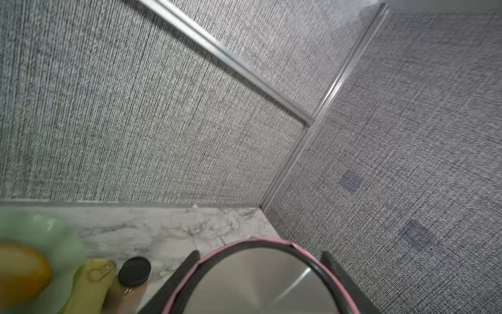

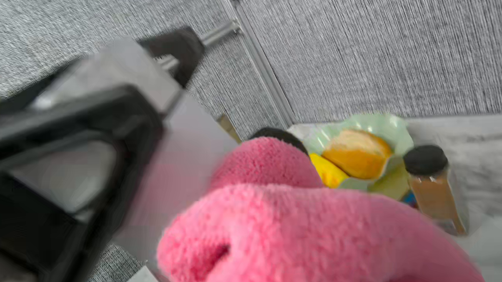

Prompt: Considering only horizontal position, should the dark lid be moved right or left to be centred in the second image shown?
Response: Left.

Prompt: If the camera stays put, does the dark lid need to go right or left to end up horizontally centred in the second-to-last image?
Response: Right.

